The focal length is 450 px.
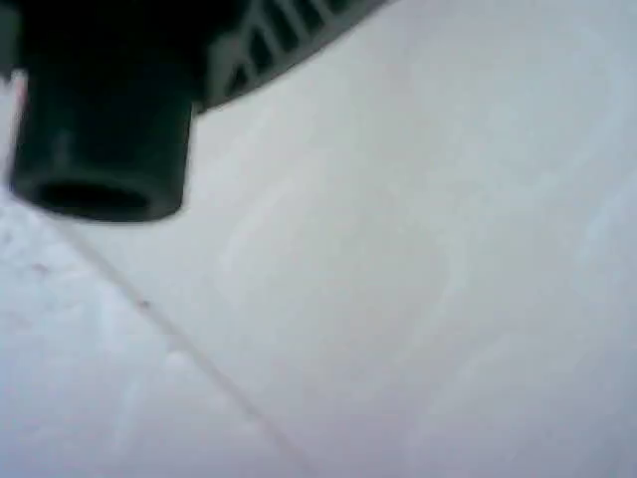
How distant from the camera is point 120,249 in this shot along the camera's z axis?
272 mm

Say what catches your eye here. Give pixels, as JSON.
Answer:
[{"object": "black sleeve", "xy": [101, 130]}]

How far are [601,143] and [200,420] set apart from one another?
0.288m

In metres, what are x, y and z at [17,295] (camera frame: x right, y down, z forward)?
(-0.179, 0.038, 0.275)

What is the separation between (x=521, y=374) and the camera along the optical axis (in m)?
0.272

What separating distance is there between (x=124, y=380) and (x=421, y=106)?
24.2 cm

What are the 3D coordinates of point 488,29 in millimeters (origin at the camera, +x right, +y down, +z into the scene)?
(99, -114, 256)

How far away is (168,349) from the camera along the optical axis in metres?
0.275

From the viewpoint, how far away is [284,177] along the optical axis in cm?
26.6

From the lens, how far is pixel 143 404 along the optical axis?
0.913ft

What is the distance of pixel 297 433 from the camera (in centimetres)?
27.7

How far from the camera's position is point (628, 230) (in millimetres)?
263

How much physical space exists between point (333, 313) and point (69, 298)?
0.160 meters

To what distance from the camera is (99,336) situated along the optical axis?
276mm

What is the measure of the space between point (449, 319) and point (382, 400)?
64 mm
